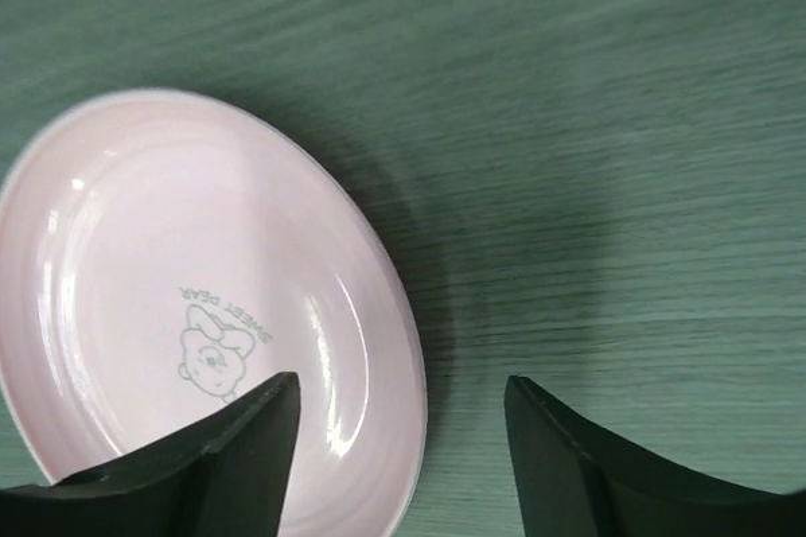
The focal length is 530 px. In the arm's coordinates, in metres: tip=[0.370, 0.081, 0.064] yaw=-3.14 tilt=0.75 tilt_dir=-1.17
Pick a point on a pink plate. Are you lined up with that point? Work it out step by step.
Pink plate: pixel (179, 350)
Spot straight below the gripper: (418, 370)
Gap right in the picture ≈ -0.113 m
Gap up in the picture ≈ -0.009 m (as if seen from straight overhead; perspective puts the point's pixel above the landing spot)
Picture right, in the arm's axes = (cos(yaw), sin(yaw)) = (cos(-3.14), sin(-3.14)) = (-1.000, -0.002)
Picture up, in the arm's axes = (-sin(yaw), cos(yaw)) = (0.002, -1.000)
Move = gap right · picture right + gap up · picture up = -0.113 · (-1.000, -0.002) + (-0.009) · (0.002, -1.000) = (0.113, 0.009) m
Target = tip + move = (0.370, 0.081) + (0.113, 0.009) = (0.483, 0.090) m
Length of the move = √(0.113² + 0.009²) = 0.113 m
Lined up (within 0.02 m)? 0.113 ≥ 0.02, so no
